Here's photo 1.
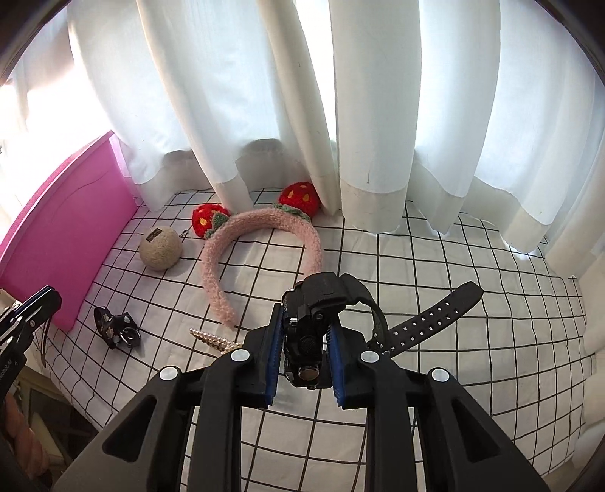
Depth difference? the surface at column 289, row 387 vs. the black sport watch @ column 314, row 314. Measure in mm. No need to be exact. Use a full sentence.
Along the viewing axis, the surface at column 289, row 387 lies beyond the black sport watch @ column 314, row 314 by 95 mm.
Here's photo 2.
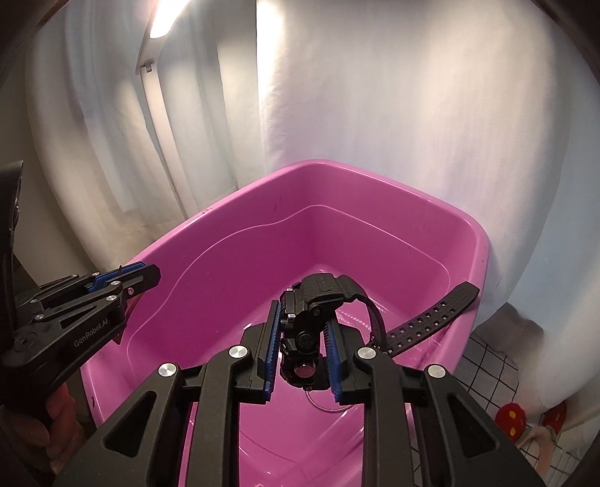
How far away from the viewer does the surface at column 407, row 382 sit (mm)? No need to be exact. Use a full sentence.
The surface at column 407, row 382 sits 66 mm from the camera.
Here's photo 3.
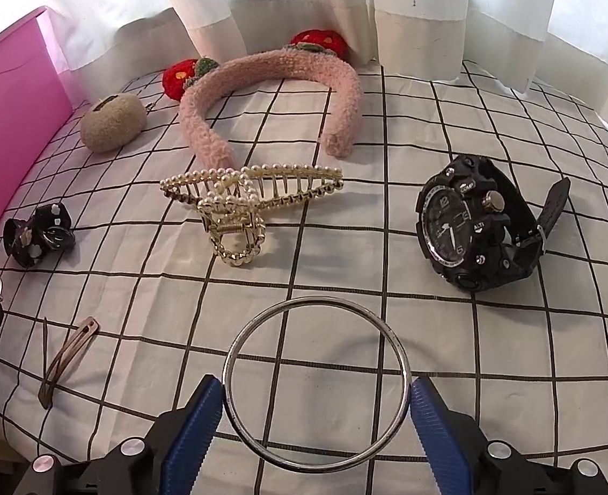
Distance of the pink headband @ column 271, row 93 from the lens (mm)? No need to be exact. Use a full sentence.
The range from the camera to the pink headband @ column 271, row 93 is 279 mm.
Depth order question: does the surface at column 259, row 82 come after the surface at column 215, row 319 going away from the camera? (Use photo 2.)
no
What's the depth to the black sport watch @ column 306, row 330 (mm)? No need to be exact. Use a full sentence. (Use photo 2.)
The distance from the camera to the black sport watch @ column 306, row 330 is 104 mm.
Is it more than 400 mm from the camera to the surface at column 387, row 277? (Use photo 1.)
no
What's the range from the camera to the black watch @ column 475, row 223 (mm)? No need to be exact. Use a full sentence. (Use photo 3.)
The range from the camera to the black watch @ column 475, row 223 is 122 mm.
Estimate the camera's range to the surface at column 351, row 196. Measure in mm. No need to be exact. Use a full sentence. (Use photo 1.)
Along the camera's viewing axis, the surface at column 351, row 196 is 267 mm out.
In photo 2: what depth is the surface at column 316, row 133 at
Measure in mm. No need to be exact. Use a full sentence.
The depth of the surface at column 316, row 133 is 262 mm.
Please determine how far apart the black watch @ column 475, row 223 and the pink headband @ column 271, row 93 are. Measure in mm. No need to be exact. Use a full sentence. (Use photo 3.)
The real-world distance between the black watch @ column 475, row 223 and the pink headband @ column 271, row 93 is approximately 227 mm.
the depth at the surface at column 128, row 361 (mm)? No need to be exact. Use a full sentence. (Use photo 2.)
From the lens, the surface at column 128, row 361 is about 171 mm away.
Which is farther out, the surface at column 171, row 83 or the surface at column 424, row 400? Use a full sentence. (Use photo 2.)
Between the surface at column 171, row 83 and the surface at column 424, row 400, the object deeper in the scene is the surface at column 171, row 83.
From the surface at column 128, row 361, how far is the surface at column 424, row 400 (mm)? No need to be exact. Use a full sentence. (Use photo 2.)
The distance from the surface at column 128, row 361 to the surface at column 424, row 400 is 256 mm.
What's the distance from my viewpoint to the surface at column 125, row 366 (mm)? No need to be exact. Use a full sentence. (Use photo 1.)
From the lens, the surface at column 125, row 366 is about 200 mm away.
